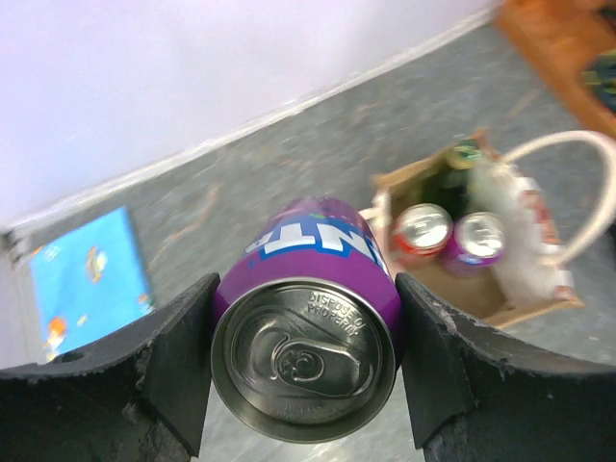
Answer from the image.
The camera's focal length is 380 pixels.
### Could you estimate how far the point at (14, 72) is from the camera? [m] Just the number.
0.418

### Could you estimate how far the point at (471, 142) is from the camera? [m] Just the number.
0.380

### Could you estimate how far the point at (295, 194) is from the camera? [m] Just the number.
0.595

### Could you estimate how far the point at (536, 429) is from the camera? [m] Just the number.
0.056

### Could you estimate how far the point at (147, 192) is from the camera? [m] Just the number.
0.634

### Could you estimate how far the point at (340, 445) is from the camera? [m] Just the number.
0.489

